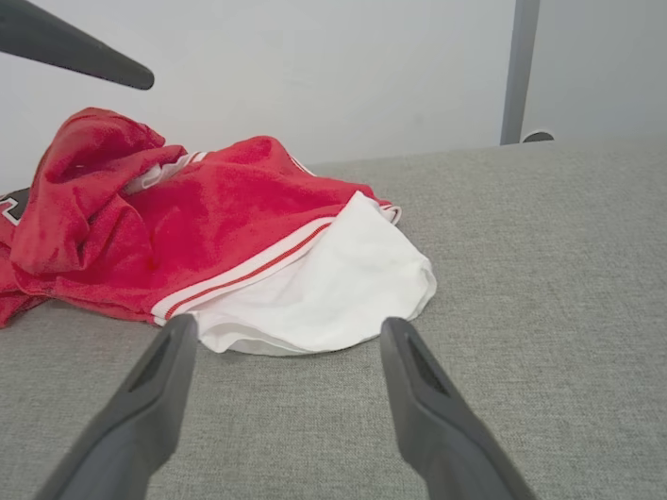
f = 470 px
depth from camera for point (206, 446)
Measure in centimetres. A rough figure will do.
20 cm, roughly.

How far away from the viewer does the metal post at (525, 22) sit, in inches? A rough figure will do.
It's about 22 in away.

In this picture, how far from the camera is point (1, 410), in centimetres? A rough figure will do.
About 22 cm.

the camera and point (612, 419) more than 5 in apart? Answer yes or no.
yes

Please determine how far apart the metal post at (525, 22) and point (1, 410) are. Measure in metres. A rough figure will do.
approx 0.62 m

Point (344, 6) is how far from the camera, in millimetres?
540 mm.

